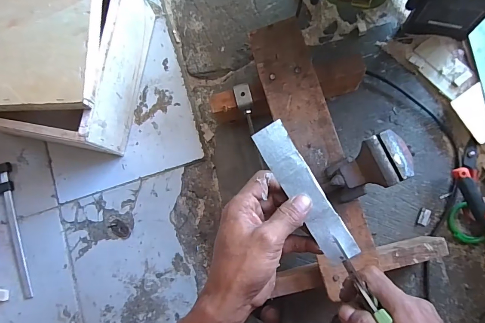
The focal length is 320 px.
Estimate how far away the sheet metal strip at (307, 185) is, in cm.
31.4
